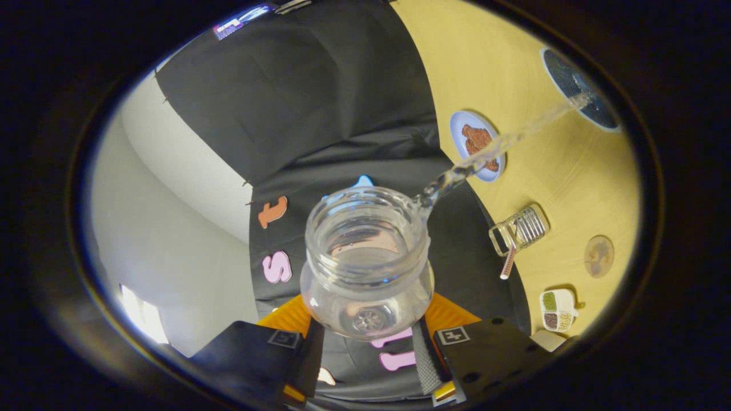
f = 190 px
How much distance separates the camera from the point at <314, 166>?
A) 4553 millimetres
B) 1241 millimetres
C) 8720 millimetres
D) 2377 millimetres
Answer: B
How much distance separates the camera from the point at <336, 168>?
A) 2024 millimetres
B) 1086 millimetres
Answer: B
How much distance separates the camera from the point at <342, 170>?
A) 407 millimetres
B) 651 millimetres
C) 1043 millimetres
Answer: C
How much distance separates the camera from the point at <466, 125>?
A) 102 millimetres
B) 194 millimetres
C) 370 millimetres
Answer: C
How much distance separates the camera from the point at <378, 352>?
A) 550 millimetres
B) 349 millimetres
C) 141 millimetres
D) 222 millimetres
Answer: A
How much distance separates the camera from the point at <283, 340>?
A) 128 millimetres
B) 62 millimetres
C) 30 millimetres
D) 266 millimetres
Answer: B
